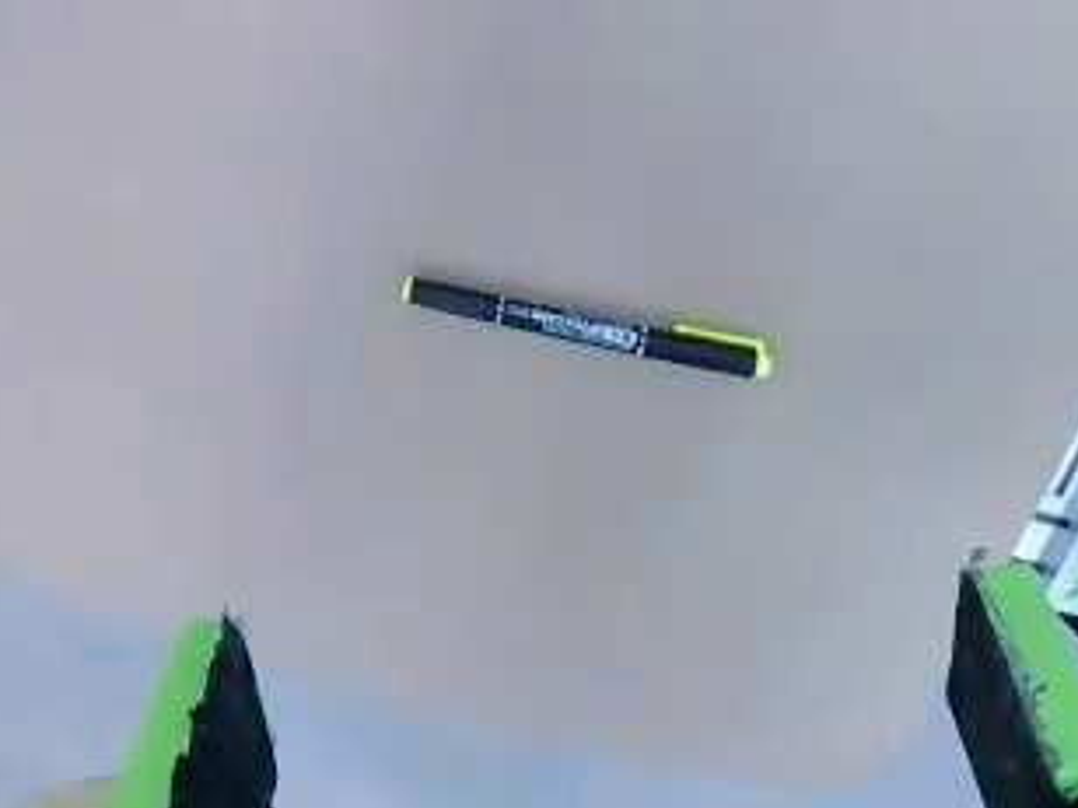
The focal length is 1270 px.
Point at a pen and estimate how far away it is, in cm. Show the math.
Position in the image: (586, 330)
Endpoints: (399, 293), (771, 362)
Size in the image = √((771 − 399)² + (362 − 293)²) = 378 px
True size ≈ 13.5 cm
Distance = focal length × true size ÷ size in the image = 1270 × 13.5 ÷ 378 = 45.4 cm
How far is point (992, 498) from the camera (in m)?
0.471
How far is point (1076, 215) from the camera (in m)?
0.434
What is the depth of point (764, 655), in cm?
49.6
